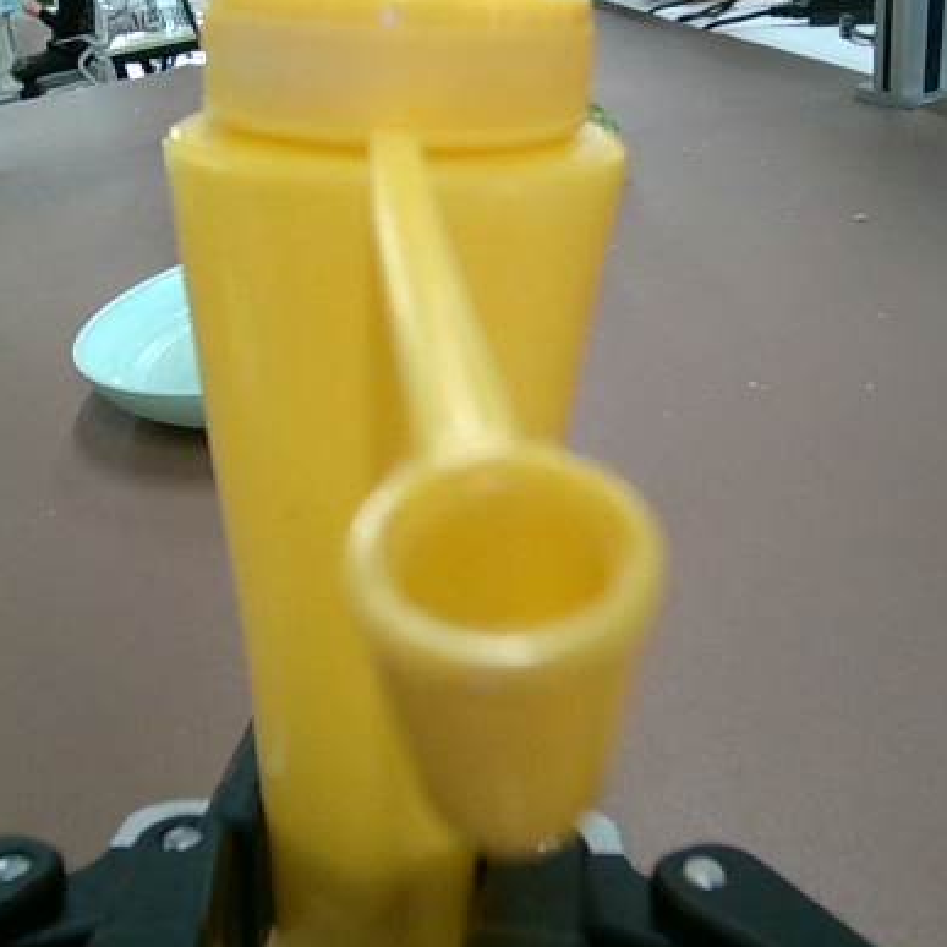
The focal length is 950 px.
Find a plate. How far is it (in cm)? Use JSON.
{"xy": [135, 353], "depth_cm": 41.0}
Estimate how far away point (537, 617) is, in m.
0.080
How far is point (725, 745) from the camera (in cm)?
19.1
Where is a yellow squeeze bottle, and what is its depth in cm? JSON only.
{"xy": [395, 47], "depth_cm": 7.3}
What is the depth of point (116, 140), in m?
1.040
